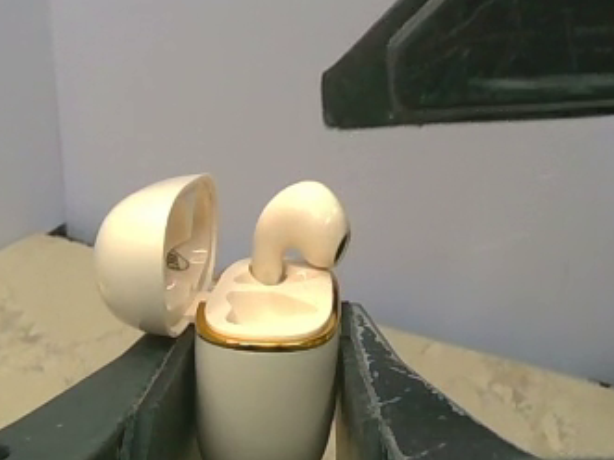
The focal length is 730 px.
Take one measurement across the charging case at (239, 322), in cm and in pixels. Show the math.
Actual size ≈ 5.1 cm
Edge pixels: (154, 184), (322, 456)
Apparent size = √((322 - 154)² + (456 - 184)²) = 320 px
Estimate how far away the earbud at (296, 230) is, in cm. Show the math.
Actual size ≈ 1.8 cm
Edge pixels: (254, 243), (346, 216)
Apparent size = √((346 - 254)² + (243 - 216)²) = 96 px
Distance from the camera = focal length × actual size / apparent size = 730 × 1.8 / 96 = 13.7 cm
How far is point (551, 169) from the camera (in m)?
0.658
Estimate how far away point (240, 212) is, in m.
0.816
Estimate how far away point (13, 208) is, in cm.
84.5
